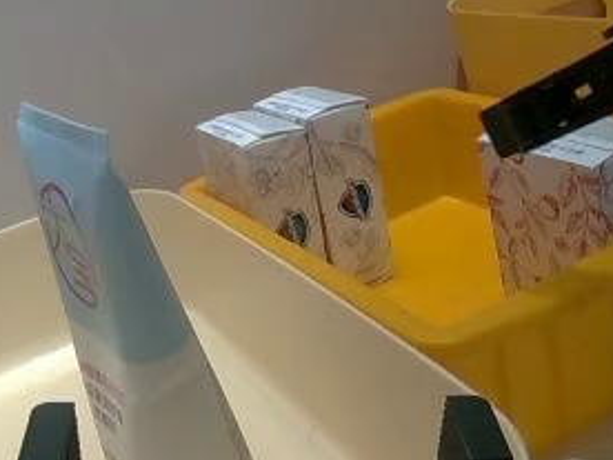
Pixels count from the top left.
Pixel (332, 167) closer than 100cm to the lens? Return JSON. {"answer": true}
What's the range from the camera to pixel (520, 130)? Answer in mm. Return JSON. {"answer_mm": 275}
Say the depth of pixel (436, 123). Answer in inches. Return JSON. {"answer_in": 21}
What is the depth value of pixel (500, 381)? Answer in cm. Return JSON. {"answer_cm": 31}
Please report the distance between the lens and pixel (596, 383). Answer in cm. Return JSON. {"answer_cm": 34}
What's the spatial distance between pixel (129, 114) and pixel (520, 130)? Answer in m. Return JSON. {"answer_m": 0.26}
